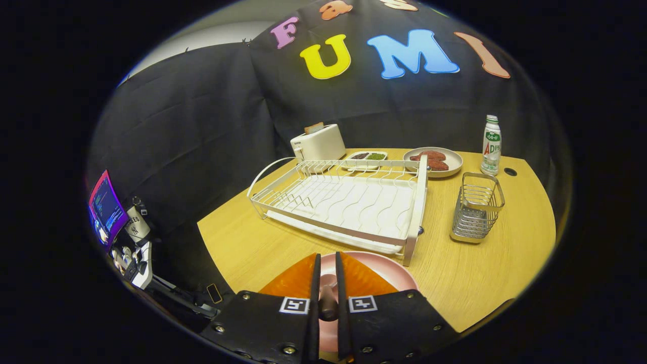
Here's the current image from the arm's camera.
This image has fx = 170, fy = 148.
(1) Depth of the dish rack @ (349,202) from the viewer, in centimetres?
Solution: Somewhere near 37.9 cm.
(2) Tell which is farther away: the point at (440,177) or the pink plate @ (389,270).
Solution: The point at (440,177) is farther.
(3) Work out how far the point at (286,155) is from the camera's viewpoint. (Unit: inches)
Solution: That's 44.8 in.
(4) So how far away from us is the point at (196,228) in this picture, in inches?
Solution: I'd say 31.0 in.
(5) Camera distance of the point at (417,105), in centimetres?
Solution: Maybe 50.3 cm.
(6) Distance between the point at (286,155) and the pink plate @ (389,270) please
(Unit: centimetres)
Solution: Looks like 109.7 cm.
